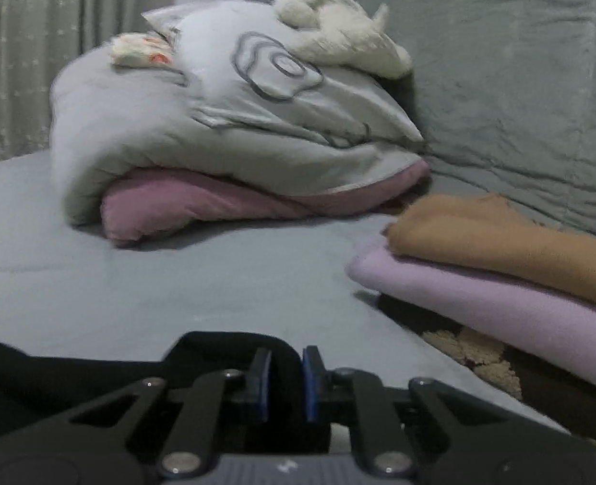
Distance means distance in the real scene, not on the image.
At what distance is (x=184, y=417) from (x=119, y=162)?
0.400 m

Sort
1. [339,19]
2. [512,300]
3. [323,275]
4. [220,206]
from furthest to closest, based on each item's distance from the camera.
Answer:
[339,19], [220,206], [323,275], [512,300]

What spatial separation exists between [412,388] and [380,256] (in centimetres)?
22.0

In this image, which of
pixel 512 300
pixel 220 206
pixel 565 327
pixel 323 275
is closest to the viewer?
pixel 565 327

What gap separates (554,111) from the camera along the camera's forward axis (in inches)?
15.82

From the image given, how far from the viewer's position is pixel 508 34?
0.448 meters

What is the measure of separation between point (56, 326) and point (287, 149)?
0.339m

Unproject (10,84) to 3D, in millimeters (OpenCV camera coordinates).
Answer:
(-1711, -1012, 1473)

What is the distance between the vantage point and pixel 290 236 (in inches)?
17.60

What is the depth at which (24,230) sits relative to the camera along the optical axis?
0.452 m

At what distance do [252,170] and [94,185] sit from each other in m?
0.211

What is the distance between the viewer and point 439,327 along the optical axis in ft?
0.900

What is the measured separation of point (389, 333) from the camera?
0.945 ft

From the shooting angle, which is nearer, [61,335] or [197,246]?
[61,335]

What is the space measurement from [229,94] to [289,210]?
17.5cm

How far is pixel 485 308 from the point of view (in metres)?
0.226

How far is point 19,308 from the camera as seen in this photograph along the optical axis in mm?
286

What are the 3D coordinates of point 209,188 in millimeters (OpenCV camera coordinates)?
(-109, -68, 429)

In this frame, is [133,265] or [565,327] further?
[133,265]

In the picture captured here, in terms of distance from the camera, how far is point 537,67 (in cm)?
41.5

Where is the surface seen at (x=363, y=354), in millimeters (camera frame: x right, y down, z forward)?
(52, 86, 265)

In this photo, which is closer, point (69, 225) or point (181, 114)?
point (181, 114)

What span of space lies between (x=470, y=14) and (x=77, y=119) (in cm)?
68.8
